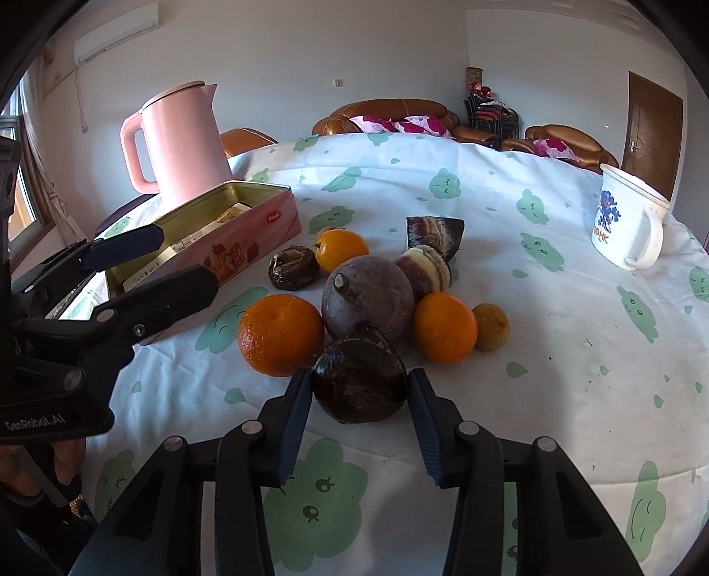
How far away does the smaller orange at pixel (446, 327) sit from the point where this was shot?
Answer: About 0.128m from the camera.
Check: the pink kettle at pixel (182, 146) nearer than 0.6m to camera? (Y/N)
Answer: Y
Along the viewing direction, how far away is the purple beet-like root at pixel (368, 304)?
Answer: The camera is 0.122m from the purple beet-like root at pixel (368, 304).
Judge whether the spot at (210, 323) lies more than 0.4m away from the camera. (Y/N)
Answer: N
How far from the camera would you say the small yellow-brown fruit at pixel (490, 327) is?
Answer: Around 0.136m.
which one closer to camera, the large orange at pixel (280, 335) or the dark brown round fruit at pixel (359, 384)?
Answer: The nearer one is the dark brown round fruit.
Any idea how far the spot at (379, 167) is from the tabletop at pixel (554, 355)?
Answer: roughly 0.342m
